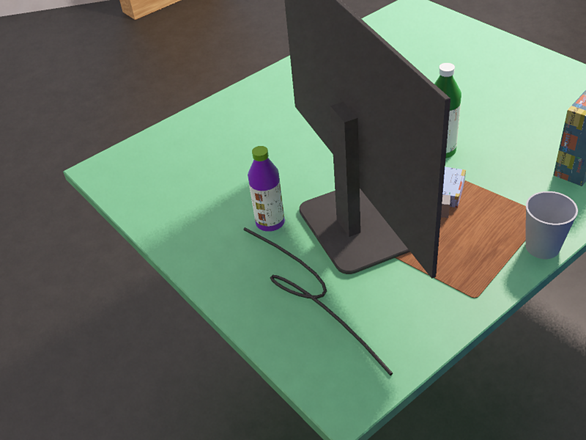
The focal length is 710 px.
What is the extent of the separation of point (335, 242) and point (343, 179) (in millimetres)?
140

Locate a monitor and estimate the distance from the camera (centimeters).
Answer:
(368, 138), 117.9 centimeters

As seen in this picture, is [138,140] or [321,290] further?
[138,140]

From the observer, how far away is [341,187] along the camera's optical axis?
4.300ft

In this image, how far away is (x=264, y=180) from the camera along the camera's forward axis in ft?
4.358

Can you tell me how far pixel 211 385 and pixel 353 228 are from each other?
29.80 inches

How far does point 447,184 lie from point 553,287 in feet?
2.604

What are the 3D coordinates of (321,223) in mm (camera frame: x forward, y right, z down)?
(1403, 56, 7)

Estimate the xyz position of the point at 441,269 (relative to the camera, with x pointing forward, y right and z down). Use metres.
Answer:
(1.303, 0.272, 0.091)

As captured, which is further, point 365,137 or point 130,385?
point 130,385

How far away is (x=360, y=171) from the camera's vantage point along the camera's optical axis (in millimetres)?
1271

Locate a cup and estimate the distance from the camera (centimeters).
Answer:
(546,234), 124.9 centimeters

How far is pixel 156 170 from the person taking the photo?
1.588 metres

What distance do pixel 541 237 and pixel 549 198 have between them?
0.081 m

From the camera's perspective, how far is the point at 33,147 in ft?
9.011

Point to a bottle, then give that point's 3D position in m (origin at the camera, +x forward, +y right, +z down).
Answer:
[265, 191], at (1.344, -0.052, -0.053)

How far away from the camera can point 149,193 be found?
1.533 m

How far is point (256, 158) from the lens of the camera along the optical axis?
1.311 m

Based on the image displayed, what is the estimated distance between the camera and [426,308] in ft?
4.079

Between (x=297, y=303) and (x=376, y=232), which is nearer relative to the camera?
(x=297, y=303)
